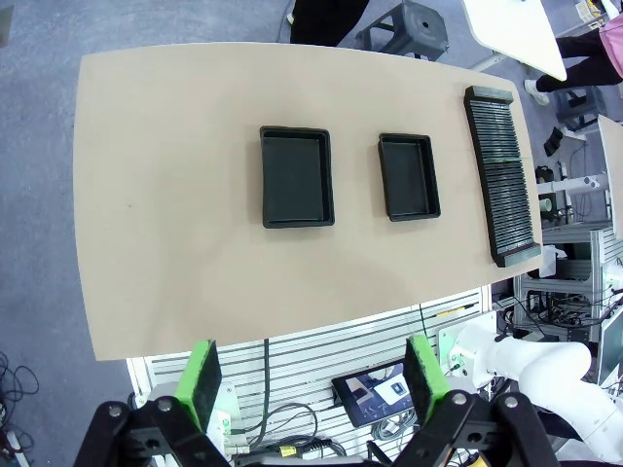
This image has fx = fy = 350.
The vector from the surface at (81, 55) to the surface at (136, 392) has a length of 5 feet.
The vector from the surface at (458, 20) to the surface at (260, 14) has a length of 5 feet.
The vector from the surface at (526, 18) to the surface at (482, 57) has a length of 4 feet.
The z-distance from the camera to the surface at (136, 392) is 2 feet.
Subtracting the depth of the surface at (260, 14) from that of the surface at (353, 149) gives -3 feet.
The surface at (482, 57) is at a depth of 7 feet.
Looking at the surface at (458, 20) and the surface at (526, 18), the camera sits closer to the surface at (526, 18).
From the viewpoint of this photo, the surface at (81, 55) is 4 feet away.
